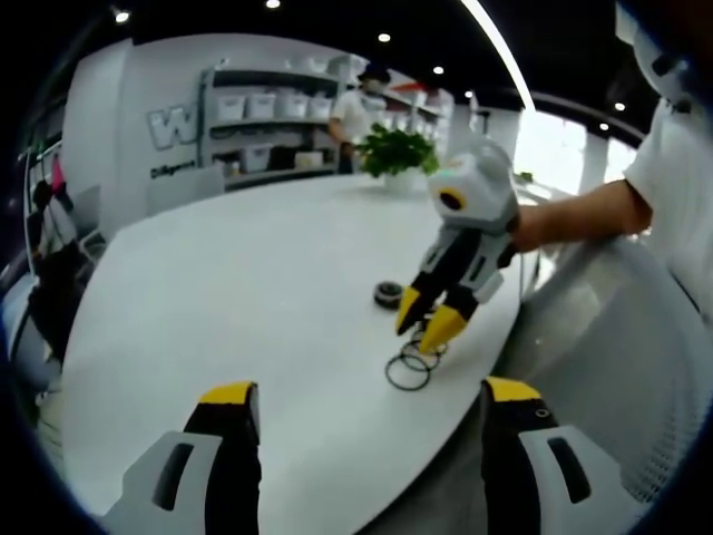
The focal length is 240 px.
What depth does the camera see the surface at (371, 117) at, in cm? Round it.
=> Roughly 147 cm.
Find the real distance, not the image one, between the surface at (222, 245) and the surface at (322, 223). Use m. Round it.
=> Roughly 0.26 m.
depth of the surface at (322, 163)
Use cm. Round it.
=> Roughly 264 cm.
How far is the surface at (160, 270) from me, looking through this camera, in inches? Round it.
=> Roughly 14 in.
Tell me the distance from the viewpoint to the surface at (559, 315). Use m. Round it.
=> Roughly 0.24 m.
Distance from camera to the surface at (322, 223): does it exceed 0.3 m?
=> Yes.
